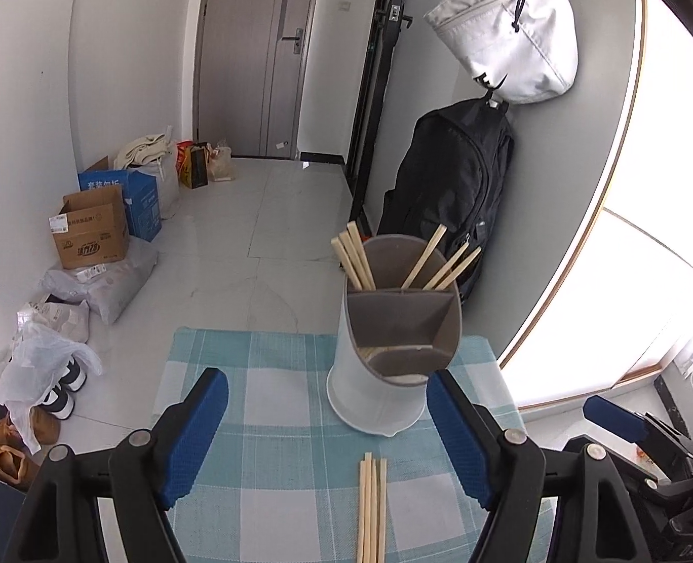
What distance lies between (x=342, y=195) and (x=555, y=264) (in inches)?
63.90

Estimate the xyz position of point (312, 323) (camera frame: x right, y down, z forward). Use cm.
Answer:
(-10.9, 13.7, 100.6)

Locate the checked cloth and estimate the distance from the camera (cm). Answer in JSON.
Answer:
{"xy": [245, 406], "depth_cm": 30.6}

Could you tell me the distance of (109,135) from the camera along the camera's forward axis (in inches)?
40.98

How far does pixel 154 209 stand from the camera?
1.180 meters

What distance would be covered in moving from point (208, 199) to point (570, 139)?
169.1cm

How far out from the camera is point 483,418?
8.1cm

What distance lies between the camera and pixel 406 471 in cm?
27.5

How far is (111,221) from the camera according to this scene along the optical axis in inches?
31.15

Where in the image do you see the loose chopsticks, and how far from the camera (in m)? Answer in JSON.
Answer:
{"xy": [370, 522], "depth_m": 0.224}

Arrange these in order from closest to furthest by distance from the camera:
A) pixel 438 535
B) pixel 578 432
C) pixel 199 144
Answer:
1. pixel 438 535
2. pixel 578 432
3. pixel 199 144

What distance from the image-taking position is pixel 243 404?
306 millimetres

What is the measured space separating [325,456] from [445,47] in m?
1.023

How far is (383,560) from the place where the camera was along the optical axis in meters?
0.195

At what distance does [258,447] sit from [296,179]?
1.979 metres

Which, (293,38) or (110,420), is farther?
(293,38)

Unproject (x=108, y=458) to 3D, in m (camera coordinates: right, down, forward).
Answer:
(-0.064, 0.048, 0.056)

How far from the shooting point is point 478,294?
1.953 ft

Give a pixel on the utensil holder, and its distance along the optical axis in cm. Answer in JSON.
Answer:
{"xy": [387, 355], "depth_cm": 26.0}

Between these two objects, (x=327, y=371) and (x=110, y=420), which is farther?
(x=110, y=420)
